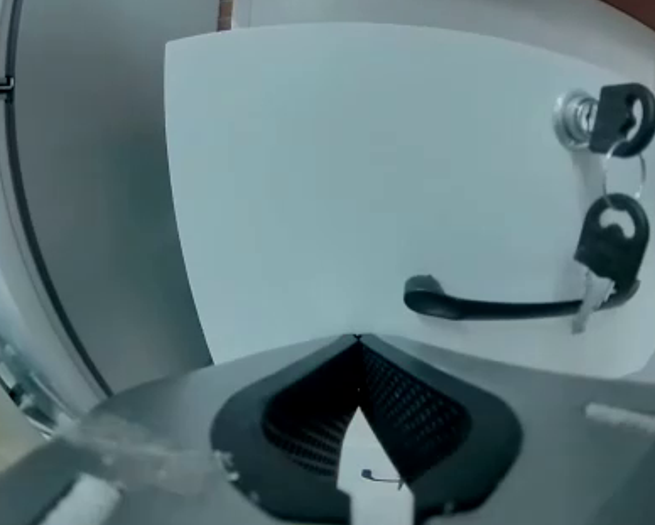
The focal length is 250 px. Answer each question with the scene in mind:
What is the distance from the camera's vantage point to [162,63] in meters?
0.338

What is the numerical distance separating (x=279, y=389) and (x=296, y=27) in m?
0.126

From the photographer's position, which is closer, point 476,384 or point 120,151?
point 476,384

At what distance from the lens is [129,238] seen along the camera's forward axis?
0.363 m

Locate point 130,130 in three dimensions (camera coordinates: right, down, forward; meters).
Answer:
(-0.322, -0.193, 0.319)

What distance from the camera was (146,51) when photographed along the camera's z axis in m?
0.290

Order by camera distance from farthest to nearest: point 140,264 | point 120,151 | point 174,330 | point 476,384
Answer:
point 174,330, point 140,264, point 120,151, point 476,384

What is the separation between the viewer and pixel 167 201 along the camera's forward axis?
0.448 meters

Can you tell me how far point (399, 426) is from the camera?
93 mm

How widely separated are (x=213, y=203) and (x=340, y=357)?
8.4 centimetres

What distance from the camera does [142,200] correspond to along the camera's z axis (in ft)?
1.247

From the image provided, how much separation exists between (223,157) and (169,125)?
31 millimetres

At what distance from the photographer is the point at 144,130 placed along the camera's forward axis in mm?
348

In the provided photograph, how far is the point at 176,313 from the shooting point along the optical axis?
19.97 inches

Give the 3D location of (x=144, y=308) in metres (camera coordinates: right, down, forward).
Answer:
(-0.322, 0.092, 0.412)

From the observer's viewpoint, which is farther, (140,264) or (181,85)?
(140,264)

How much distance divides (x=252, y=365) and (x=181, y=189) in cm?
8.0
